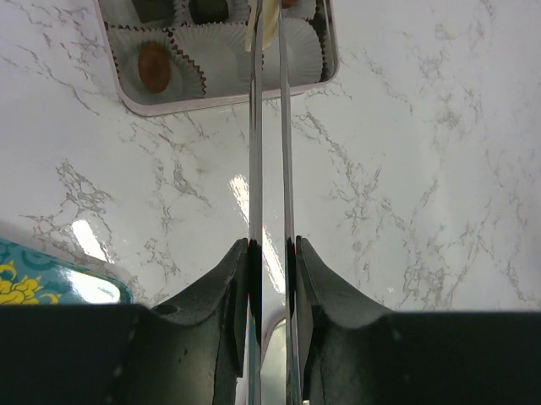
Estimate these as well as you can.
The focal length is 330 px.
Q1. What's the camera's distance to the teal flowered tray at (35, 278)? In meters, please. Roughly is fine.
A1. 0.27 meters

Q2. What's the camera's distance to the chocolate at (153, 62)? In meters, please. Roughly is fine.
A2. 0.26 meters

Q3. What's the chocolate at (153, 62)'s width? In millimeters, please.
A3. 24 millimeters

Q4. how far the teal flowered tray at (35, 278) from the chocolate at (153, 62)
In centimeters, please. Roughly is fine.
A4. 20 centimeters

